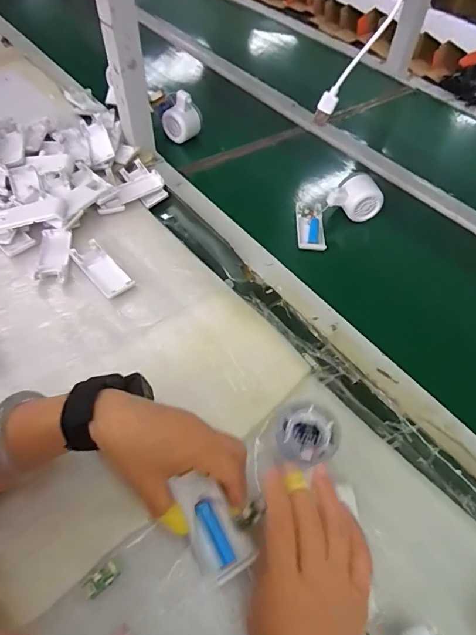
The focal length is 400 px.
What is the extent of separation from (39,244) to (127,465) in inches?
14.96

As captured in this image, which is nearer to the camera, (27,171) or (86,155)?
(27,171)

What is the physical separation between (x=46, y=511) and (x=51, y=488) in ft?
0.061

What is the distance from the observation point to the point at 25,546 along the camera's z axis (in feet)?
1.091

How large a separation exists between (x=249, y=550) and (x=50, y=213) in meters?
0.464

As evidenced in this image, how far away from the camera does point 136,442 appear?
302 mm

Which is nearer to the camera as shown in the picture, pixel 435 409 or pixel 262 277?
pixel 435 409

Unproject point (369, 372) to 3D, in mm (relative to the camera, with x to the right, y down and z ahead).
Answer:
(152, 64, 459)

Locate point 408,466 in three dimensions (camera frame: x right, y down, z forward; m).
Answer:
(0.172, 0.150, 0.395)

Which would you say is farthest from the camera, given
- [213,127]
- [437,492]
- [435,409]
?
[213,127]

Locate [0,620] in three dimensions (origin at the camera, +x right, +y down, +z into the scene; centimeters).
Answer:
(-18.7, 23.8, 30.8)

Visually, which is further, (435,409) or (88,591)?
(435,409)

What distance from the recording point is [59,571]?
0.324 meters

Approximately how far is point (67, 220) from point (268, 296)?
293 millimetres

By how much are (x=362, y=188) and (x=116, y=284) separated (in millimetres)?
381

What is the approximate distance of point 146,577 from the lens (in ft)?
1.072

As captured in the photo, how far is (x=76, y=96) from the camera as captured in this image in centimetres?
79.4

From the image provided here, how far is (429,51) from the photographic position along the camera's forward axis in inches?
39.65

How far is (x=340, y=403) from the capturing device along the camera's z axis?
427 millimetres

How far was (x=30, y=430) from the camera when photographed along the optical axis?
31.0 cm

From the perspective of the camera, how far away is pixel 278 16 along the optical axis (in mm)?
1226

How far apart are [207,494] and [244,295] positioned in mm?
261

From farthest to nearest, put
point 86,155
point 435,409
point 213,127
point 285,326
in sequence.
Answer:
1. point 213,127
2. point 86,155
3. point 285,326
4. point 435,409
